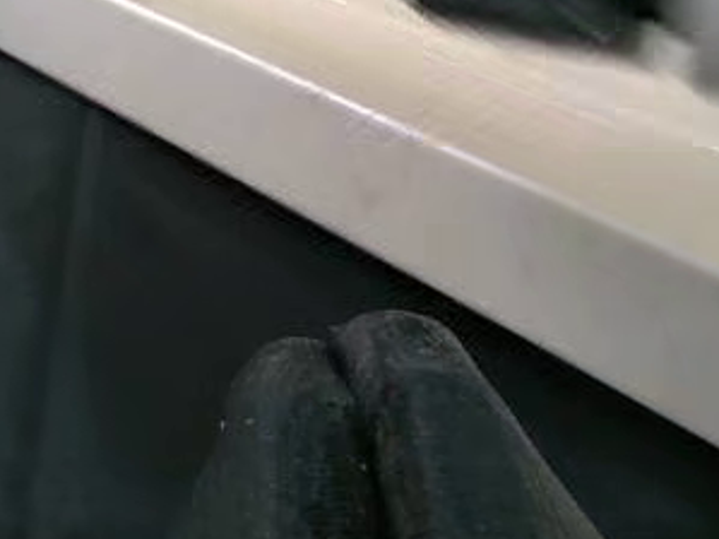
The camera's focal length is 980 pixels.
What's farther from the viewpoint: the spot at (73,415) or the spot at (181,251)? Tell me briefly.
The spot at (181,251) is the farther one.
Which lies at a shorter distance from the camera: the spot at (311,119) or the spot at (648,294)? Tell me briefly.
Looks like the spot at (648,294).
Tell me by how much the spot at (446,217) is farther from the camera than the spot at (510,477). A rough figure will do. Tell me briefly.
Around 18 cm deeper.
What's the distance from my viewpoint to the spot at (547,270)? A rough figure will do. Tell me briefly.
About 23 cm from the camera.
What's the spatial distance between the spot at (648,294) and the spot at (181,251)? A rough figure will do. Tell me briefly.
roughly 13 cm
